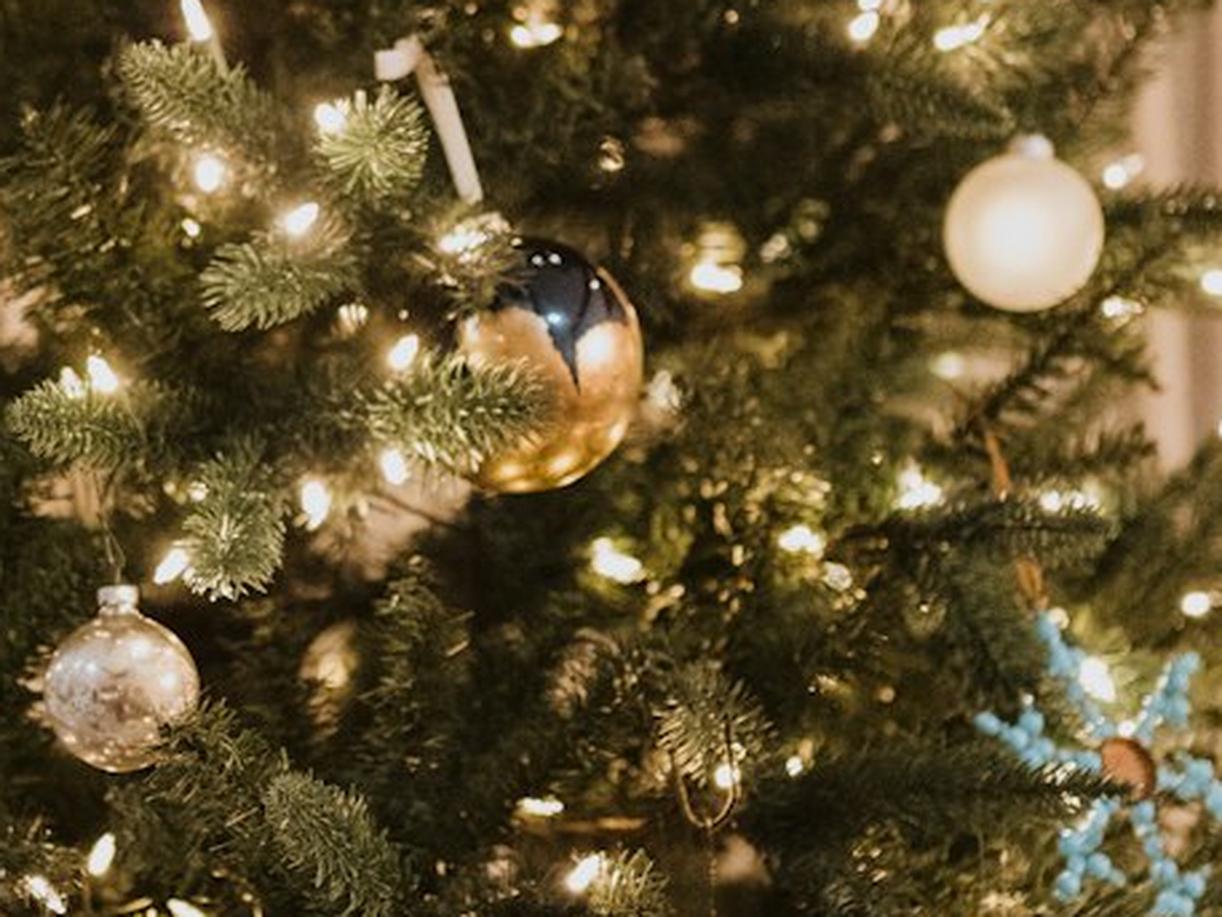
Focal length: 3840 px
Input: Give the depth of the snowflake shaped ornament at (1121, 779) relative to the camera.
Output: 136.9 cm.
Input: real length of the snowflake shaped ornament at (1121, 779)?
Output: 12.1 cm.
